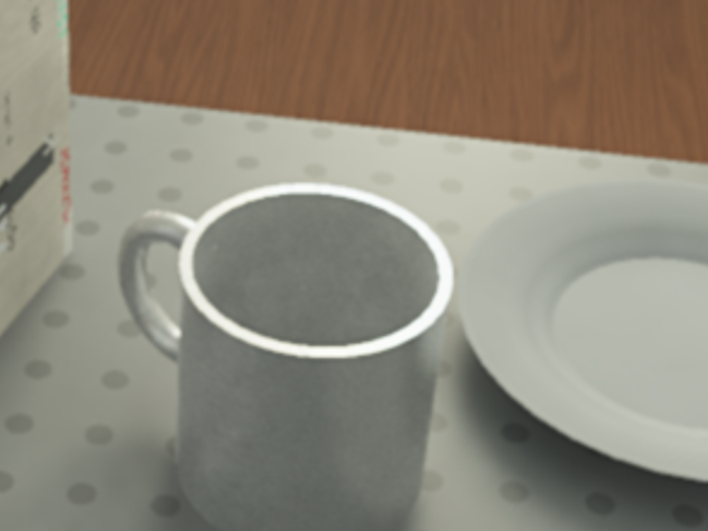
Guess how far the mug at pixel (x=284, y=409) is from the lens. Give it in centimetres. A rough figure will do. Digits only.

51

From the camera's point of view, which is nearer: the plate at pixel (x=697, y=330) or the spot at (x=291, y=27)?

plate at pixel (x=697, y=330)

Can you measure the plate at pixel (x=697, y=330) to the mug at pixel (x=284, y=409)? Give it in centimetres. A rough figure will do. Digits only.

19

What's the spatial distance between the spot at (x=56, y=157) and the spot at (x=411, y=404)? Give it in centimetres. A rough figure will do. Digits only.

17

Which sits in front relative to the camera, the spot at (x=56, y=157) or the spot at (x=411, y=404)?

spot at (x=411, y=404)

